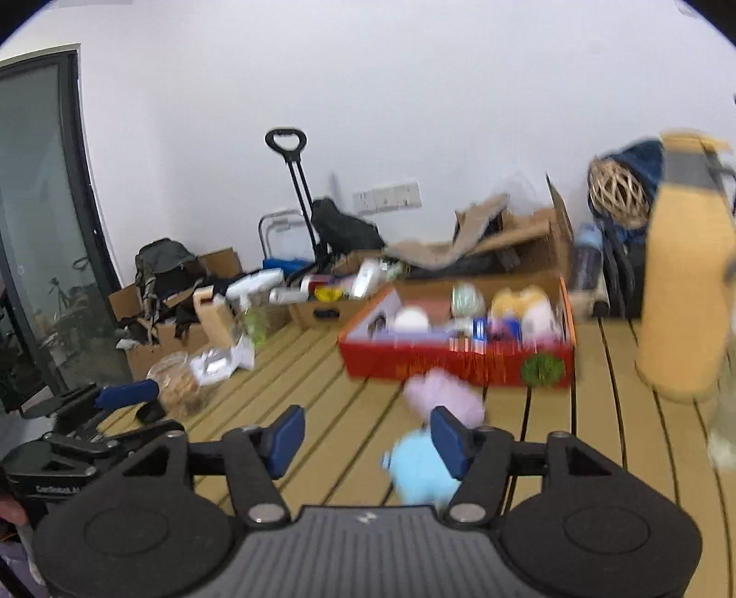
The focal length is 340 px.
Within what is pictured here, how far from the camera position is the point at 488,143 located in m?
0.930

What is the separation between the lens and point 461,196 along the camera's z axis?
1.062 meters

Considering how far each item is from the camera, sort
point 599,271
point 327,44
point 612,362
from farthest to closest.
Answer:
point 327,44, point 599,271, point 612,362

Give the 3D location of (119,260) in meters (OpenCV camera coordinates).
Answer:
(-1.441, -0.416, 1.559)

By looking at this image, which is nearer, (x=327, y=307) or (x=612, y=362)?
(x=612, y=362)

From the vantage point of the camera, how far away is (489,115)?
0.881 meters

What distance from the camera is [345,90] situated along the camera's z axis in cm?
102.6

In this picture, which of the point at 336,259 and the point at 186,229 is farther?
the point at 186,229

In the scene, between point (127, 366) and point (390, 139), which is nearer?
point (390, 139)

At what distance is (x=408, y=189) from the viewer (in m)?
1.134

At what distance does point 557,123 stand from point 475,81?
28.9 cm

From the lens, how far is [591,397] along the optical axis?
35.8 centimetres

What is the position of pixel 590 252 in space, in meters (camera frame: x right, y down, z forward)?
(0.466, -0.169, 0.603)

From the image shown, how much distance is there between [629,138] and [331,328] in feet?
3.461

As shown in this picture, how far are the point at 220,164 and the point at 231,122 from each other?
227 millimetres

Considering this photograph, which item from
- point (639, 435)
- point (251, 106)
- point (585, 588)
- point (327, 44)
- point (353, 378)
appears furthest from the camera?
point (251, 106)

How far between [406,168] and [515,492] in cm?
108.9

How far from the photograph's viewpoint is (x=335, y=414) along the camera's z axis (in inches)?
18.22

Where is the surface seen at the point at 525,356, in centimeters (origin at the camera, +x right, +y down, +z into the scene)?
(18.6, 2.9, 38.1)

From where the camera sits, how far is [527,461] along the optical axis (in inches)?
3.41

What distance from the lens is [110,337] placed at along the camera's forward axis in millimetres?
1652

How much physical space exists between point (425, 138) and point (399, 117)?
0.396 ft

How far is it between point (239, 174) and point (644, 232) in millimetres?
1584
